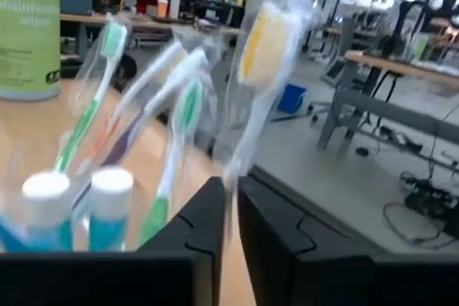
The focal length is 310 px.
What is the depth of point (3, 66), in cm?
44.3
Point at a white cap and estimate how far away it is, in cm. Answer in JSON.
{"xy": [112, 178], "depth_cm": 16.8}
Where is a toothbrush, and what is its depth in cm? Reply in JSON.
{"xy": [116, 32], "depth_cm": 24.4}
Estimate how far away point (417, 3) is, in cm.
228.5
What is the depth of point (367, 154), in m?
2.66
